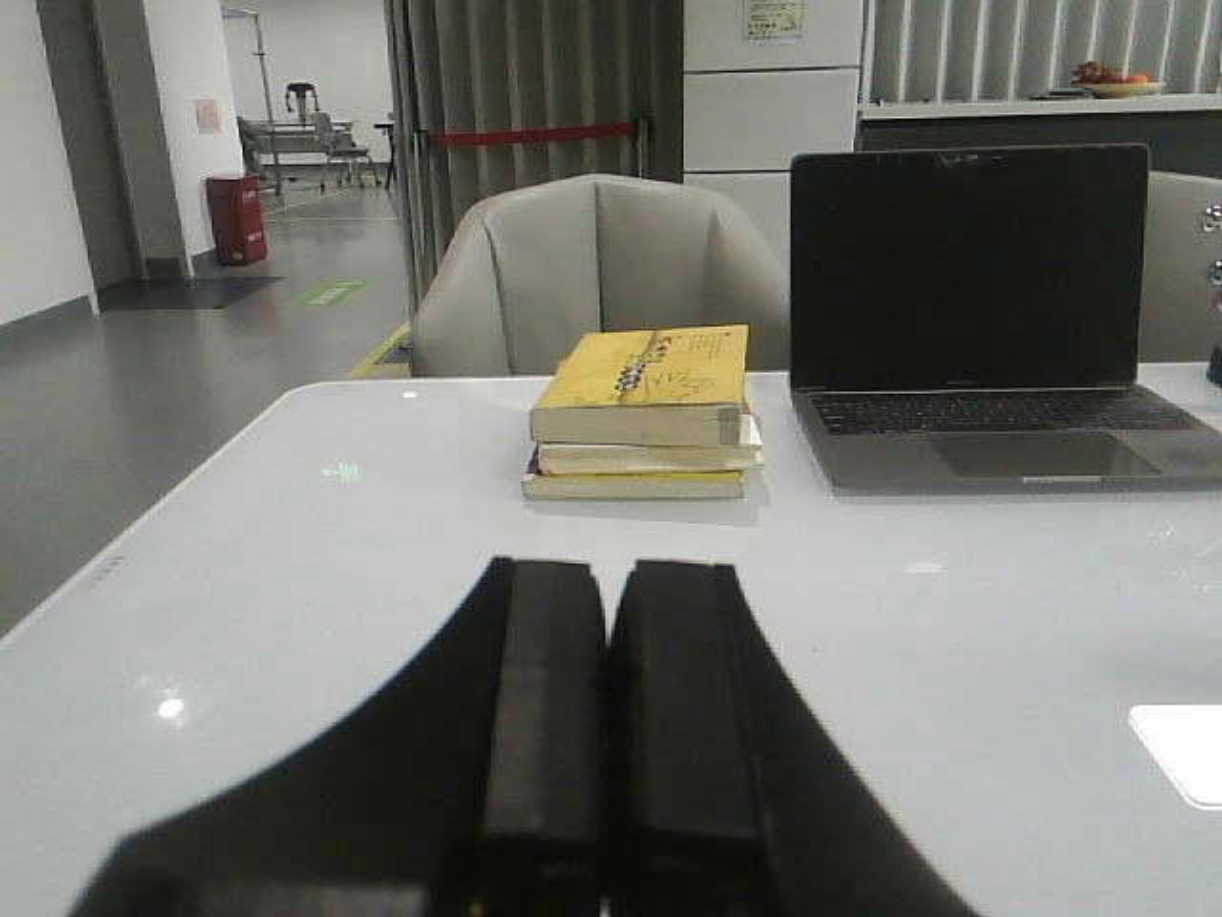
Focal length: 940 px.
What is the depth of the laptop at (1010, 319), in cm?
78.2
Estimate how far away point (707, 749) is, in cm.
7.9
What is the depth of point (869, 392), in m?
0.815
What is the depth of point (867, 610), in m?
0.507
